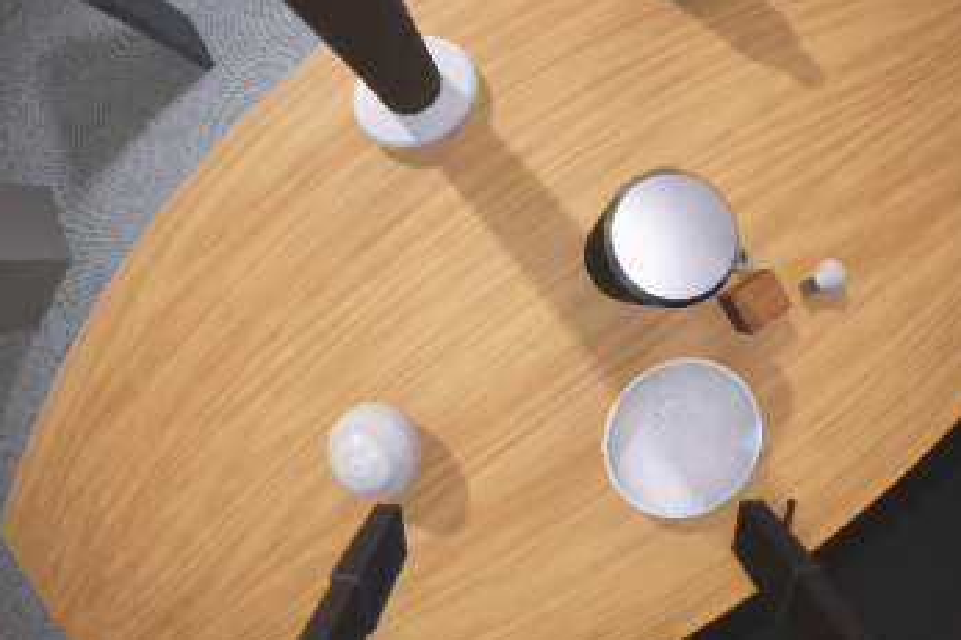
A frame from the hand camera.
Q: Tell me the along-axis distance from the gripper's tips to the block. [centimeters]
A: 17.0
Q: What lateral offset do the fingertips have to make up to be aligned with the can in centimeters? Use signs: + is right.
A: 4.5
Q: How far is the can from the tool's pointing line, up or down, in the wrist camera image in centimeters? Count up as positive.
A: 9.4
